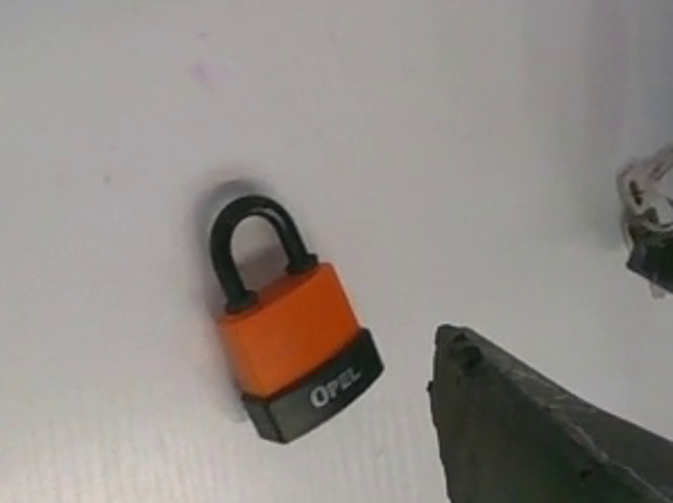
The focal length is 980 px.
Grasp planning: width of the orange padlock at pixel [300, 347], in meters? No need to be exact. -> The orange padlock at pixel [300, 347] has a width of 0.04 meters.
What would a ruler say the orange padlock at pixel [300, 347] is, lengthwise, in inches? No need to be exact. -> The length of the orange padlock at pixel [300, 347] is about 3 inches.
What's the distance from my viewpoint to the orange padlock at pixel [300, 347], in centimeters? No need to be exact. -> The camera sees the orange padlock at pixel [300, 347] at a depth of 30 centimeters.
